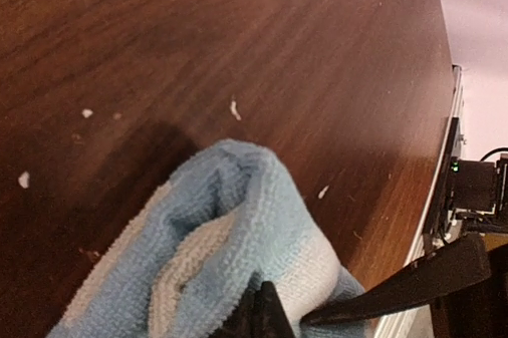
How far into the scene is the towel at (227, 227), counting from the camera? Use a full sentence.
Seen from the camera, the towel lies at a depth of 7.7 cm.
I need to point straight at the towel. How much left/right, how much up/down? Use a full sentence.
In the wrist camera view, aligning the jaws with the towel takes a move of 0.6 cm to the left and 3.2 cm up.
